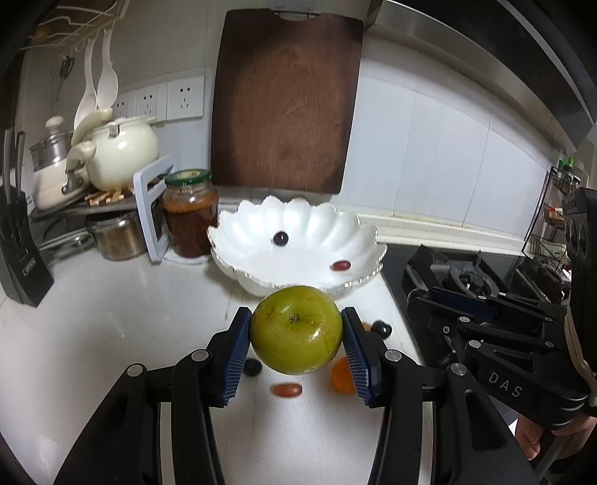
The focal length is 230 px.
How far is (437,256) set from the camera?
361 mm

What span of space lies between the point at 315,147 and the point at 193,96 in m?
0.27

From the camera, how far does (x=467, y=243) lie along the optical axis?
55.5 cm

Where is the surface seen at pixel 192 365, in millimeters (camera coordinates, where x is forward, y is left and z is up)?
(68, 36, -39)

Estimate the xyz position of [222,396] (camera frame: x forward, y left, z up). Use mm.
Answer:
(61, 24, -46)

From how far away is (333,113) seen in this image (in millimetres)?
367

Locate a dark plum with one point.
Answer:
(381, 328)

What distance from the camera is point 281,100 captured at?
352 mm

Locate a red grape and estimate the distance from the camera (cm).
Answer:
(340, 266), 37.8 cm

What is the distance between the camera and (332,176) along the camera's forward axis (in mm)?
435

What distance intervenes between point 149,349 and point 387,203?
544 millimetres

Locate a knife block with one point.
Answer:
(19, 257)

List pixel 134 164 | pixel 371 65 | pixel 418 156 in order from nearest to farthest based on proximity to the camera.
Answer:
pixel 134 164 < pixel 371 65 < pixel 418 156

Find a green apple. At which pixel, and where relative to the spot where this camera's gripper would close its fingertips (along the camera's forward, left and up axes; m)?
[297, 330], offset (-0.035, -0.001, 0.001)

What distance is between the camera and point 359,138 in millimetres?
423

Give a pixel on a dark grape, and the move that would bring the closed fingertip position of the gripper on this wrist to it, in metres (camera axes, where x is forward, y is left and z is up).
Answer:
(252,368), offset (0.091, 0.046, -0.088)

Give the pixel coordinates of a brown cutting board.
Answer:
[286, 97]

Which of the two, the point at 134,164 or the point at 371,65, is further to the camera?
the point at 371,65

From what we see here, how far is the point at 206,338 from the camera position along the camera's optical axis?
0.844ft

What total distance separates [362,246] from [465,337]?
0.32m

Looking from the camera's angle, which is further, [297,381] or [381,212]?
[381,212]

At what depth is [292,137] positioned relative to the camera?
39.3cm

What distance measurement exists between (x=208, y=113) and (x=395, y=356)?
49.1 cm
